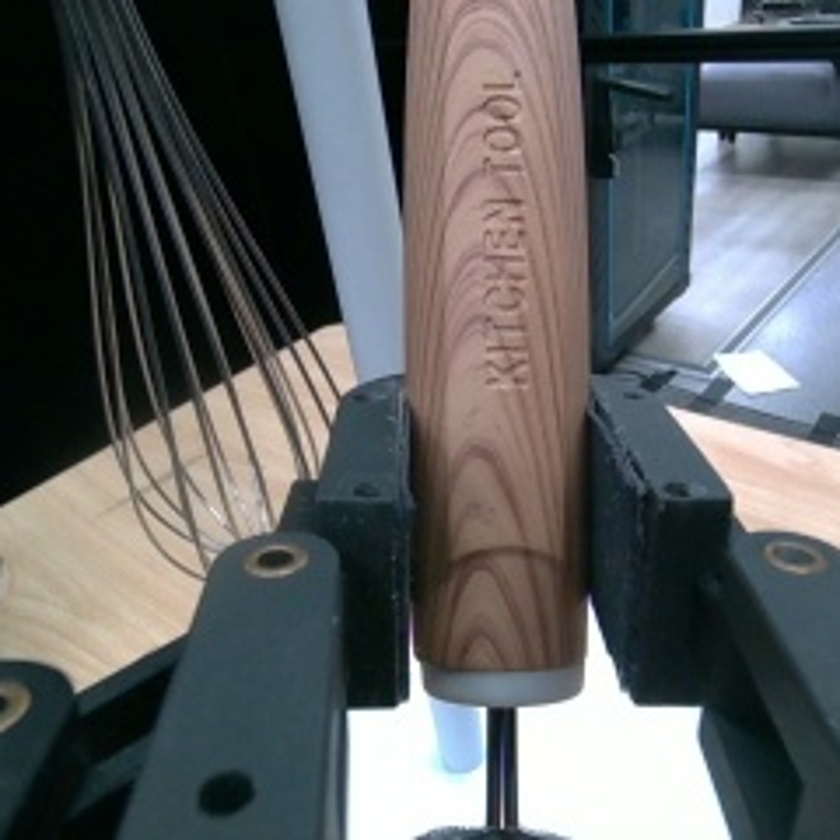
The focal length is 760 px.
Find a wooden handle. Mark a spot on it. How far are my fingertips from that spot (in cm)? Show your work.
Where the fingertips would meet: pixel (509, 463), depth ≈ 11.2 cm
Wooden handle: pixel (495, 152), depth ≈ 9.4 cm
Ahead = object depth - fingertip depth = 9.4 - 11.2 = -1.8 cm
Right of the fingertips ≈ -0.3 cm
Down from the fingertips ≈ -4.0 cm
Straight-line distance = √(ahead² + right² + down²) = √((-1.8)² + (-0.3)² + (-4.0)²) = 4.4 cm
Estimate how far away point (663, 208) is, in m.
1.933
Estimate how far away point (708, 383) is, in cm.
183.4
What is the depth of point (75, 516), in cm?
48.9
